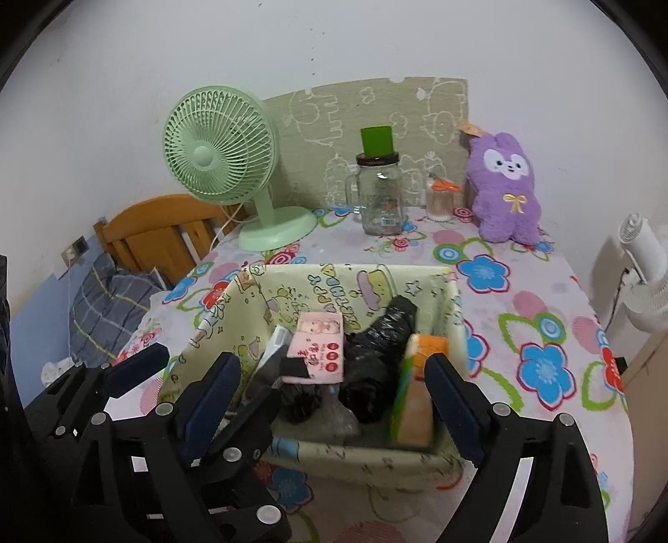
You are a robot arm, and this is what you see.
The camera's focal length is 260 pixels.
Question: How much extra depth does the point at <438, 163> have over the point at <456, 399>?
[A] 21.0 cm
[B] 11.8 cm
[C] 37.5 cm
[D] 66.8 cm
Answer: C

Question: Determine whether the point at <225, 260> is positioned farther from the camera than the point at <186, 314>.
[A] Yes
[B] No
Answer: A

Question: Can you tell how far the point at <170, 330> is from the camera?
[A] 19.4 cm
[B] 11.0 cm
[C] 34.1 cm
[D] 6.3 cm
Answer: C

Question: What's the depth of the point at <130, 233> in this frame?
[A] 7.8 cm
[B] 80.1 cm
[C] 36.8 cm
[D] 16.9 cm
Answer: B

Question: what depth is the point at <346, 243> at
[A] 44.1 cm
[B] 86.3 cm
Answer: A

